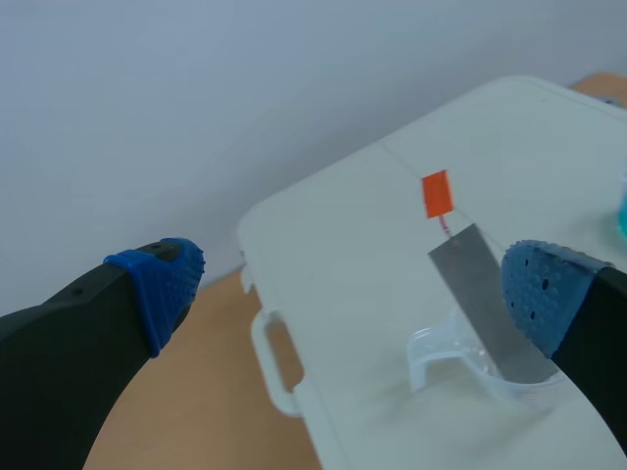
the spot at 213,297 distance to camera - 0.818 m
camera range to the spot at 360,183 - 0.567 m
less depth (the spot at 399,158 vs the spot at 542,259) - The spot at 542,259
the spot at 542,259 / the spot at 399,158 distance - 0.509 m
closer one (the spot at 544,381, the spot at 285,202) - The spot at 544,381
the spot at 155,71 distance from lens - 0.585 m
